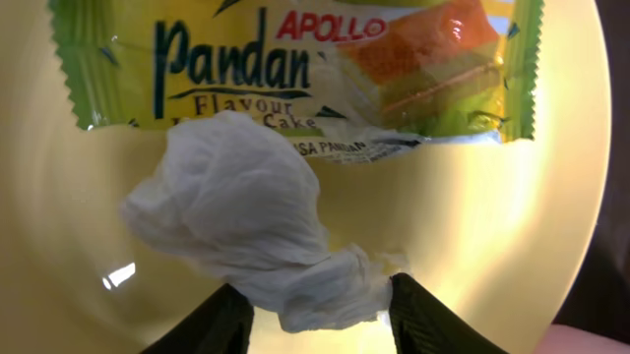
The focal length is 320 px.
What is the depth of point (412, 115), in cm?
9.1
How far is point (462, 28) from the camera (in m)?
0.092
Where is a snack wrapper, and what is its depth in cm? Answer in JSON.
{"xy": [372, 77], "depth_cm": 8.8}
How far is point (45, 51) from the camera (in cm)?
7.7
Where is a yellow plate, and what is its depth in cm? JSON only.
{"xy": [486, 209], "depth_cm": 12.3}
